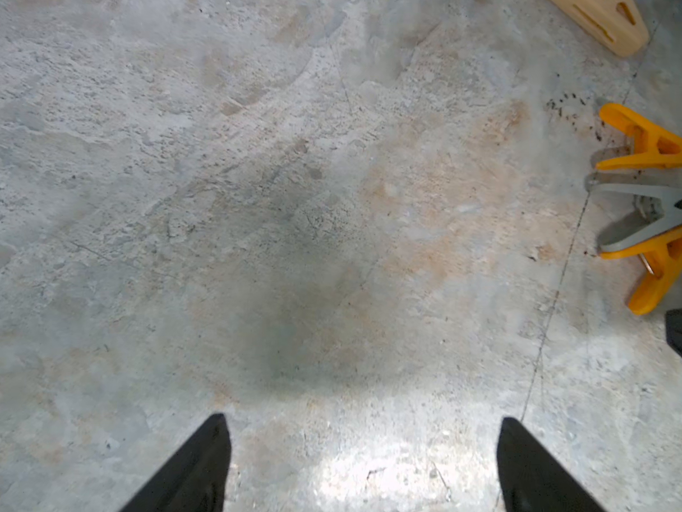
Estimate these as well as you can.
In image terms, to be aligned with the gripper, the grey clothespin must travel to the left.
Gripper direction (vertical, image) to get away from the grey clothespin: down.
